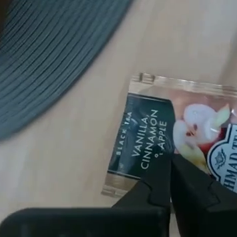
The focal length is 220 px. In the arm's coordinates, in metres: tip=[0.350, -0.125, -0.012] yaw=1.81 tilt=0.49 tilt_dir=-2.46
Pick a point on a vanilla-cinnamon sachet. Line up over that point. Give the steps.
Vanilla-cinnamon sachet: at (199, 142)
Spot straight below the gripper: (168, 159)
Error right in the image ≈ 0.016 m
Error up in the image ≈ 0.010 m
Image right, in the arm's axes = (cos(yaw), sin(yaw)) = (cos(1.81), sin(1.81)) = (-0.237, 0.972)
Image up, in the arm's axes = (-sin(yaw), cos(yaw)) = (-0.972, -0.237)
Move = error right × image right + error up × image up = 0.016 × (-0.237, 0.972) + 0.010 × (-0.972, -0.237) = (-0.014, 0.013) m
Goal = tip + move = (0.350, -0.125) + (-0.014, 0.013) = (0.336, -0.112) m
Distance to move = √((-0.014)² + 0.013²) = 0.019 m
Lined up before moving (within 0.02 m)? 0.019 < 0.02, so yes
